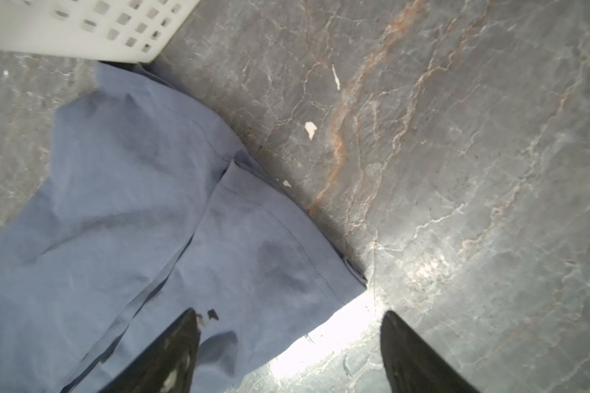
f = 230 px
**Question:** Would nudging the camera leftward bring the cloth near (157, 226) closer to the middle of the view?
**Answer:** yes

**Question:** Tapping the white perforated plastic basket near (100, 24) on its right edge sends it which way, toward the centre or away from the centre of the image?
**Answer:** away from the centre

